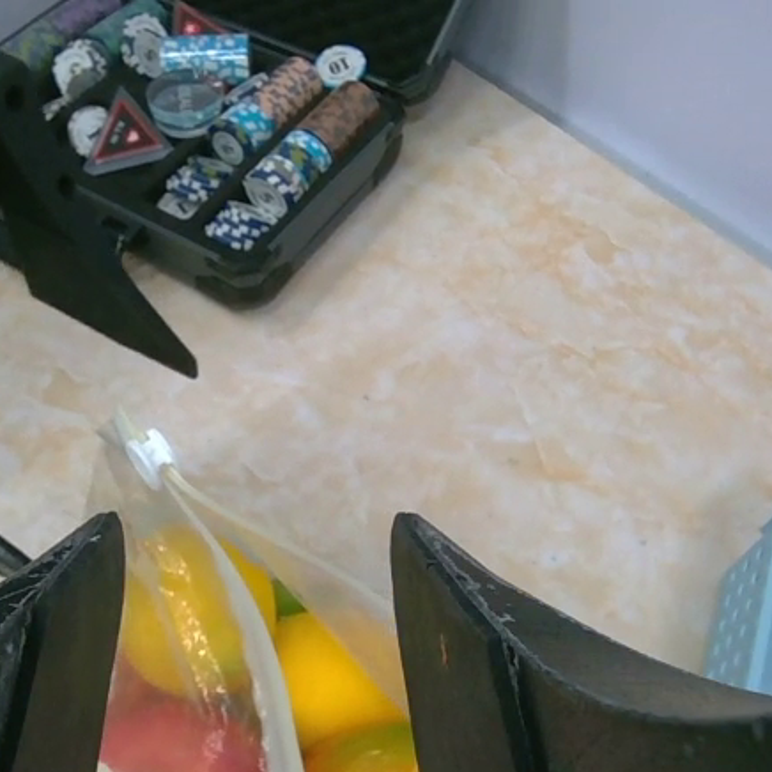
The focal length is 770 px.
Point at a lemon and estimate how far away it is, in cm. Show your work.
Position in the image: (337, 698)
Edges: (319, 620), (351, 728)
Size in pixels = sqrt((351 - 319)^2 + (728 - 620)^2) = 113 px
Real size ≈ 4.5 cm
Depth = focal length * real size / size in pixels = 770 * 4.5 / 113 = 30.7 cm
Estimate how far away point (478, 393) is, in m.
0.50
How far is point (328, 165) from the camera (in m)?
0.54
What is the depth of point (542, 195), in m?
0.60
